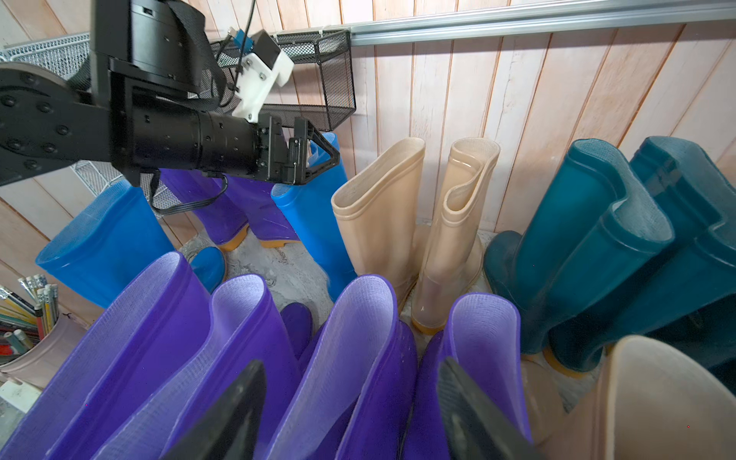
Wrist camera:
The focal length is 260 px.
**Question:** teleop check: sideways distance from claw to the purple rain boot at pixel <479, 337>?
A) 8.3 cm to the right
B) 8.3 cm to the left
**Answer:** A

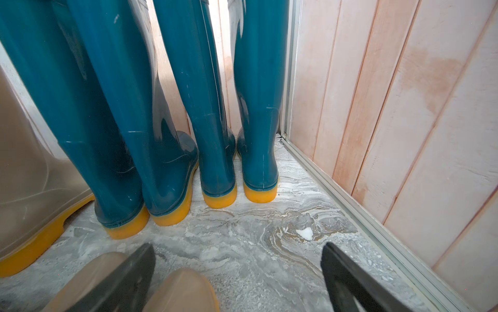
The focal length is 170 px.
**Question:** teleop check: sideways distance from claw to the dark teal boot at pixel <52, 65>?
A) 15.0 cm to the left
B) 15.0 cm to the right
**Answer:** A

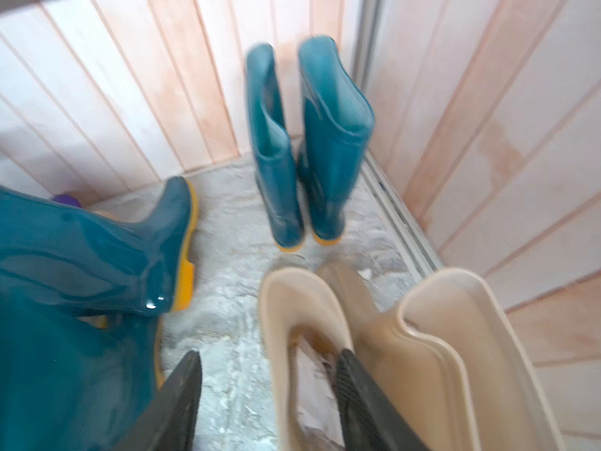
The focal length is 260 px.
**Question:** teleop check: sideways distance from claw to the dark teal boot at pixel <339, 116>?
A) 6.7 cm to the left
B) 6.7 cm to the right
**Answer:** B

